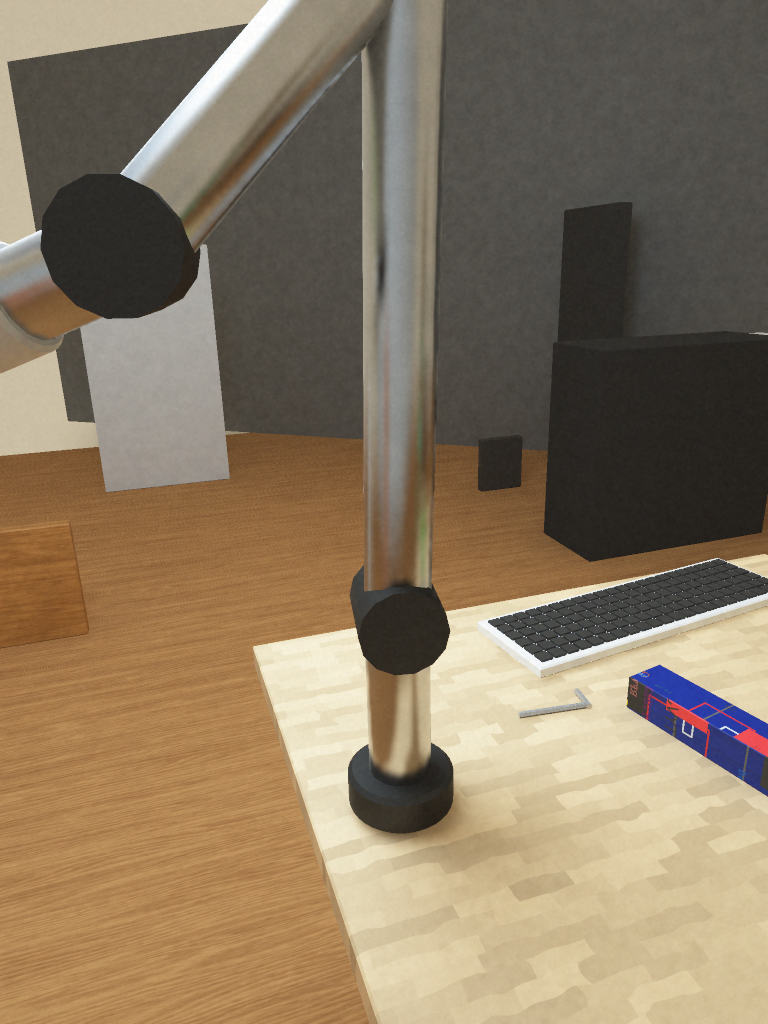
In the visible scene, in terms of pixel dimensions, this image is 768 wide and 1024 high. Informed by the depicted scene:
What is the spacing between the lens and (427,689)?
1.926 feet

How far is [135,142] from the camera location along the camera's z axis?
4.781 metres

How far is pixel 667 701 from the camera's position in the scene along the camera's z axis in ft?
2.320

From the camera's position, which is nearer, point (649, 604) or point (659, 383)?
point (649, 604)

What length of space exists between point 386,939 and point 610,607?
0.555 metres

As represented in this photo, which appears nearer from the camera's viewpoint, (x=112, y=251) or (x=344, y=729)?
(x=112, y=251)

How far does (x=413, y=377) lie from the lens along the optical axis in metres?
0.493

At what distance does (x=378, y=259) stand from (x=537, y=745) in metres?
0.482

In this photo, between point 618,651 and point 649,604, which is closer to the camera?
point 618,651

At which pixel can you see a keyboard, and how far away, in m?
(625, 615), 0.918 m

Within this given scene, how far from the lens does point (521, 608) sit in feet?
3.219

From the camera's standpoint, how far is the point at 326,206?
4.466m

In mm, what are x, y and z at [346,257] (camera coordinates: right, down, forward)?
(-236, -1603, 4522)

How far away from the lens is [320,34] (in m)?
0.397

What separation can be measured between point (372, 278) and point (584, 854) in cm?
46.9

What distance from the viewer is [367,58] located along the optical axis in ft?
1.450

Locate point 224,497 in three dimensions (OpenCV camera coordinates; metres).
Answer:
(-0.824, -0.075, 3.709)

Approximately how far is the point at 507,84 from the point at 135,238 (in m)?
4.240
